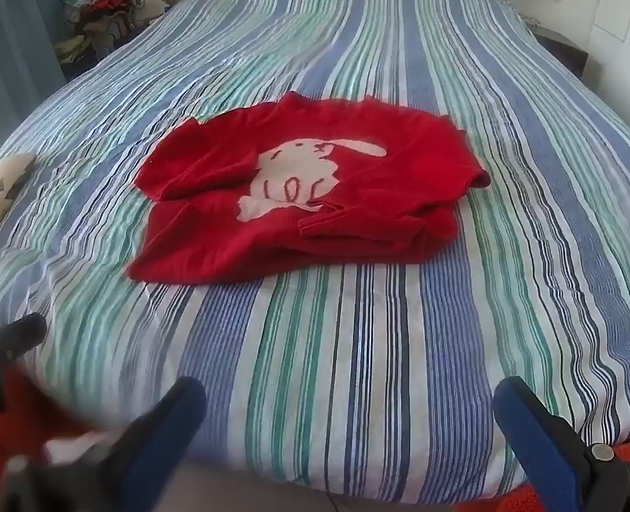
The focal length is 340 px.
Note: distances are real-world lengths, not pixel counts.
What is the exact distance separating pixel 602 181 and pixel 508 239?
0.243 metres

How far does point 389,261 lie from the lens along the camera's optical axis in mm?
344

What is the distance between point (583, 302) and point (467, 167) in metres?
0.209

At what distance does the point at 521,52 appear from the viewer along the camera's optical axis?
0.764 meters

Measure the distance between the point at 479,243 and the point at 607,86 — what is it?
175.2cm

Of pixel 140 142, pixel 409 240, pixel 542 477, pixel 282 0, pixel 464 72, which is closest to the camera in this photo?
pixel 542 477

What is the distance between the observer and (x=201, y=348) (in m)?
0.283

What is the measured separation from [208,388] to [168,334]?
0.229 feet

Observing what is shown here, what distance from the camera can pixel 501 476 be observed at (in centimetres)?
19.7

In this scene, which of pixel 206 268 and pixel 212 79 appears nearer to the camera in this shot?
pixel 206 268

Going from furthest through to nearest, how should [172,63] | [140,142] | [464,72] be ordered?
1. [172,63]
2. [464,72]
3. [140,142]

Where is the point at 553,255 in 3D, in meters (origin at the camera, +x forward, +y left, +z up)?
(0.327, -0.278, 0.005)

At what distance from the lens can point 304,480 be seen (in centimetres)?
22.7

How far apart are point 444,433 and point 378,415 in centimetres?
5.5

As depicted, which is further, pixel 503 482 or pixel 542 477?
pixel 503 482

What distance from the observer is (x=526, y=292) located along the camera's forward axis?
0.996 feet

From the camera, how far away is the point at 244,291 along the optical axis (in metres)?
0.329

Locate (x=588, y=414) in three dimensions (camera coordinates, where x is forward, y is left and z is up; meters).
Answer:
(0.203, -0.240, -0.137)

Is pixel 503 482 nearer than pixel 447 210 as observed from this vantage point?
Yes

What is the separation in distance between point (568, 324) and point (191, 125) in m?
0.552

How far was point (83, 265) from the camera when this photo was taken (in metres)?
0.361

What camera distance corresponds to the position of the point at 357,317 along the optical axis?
303mm

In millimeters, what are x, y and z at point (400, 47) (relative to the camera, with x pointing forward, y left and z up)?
(765, -212, 563)
